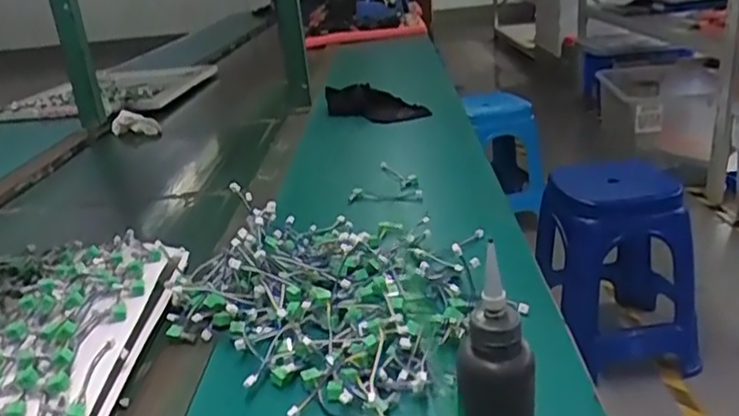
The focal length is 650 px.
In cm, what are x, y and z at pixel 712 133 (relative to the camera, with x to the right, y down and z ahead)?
(115.3, -25.2, 217.5)

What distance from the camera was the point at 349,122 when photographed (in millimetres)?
1266

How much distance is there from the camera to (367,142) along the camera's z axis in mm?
1229

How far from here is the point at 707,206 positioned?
2.344 metres

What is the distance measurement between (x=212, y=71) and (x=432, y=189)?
4.064 feet

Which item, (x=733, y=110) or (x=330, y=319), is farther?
(x=733, y=110)

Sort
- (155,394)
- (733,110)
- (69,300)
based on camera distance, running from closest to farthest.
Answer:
(155,394), (69,300), (733,110)

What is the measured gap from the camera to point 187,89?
204.6 centimetres

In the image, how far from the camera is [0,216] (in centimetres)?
98.7

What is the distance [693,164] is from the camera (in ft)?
8.136

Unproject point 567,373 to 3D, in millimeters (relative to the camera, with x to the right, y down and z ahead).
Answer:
(157, 131, 513)

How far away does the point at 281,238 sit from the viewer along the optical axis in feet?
2.310

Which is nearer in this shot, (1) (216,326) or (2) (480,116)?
(1) (216,326)

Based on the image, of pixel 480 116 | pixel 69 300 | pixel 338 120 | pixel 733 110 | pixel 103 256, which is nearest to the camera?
pixel 69 300

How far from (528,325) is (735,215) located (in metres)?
2.083

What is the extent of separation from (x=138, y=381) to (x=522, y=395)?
326mm

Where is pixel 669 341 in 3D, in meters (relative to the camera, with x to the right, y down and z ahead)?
(0.734, 0.325, 1.580)

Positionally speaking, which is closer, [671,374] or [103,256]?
[103,256]

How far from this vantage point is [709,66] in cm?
207.7

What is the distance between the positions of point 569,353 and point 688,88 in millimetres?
1881

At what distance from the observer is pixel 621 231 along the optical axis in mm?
1499

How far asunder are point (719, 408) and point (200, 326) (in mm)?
1380

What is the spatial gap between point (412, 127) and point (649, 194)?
2.166 ft
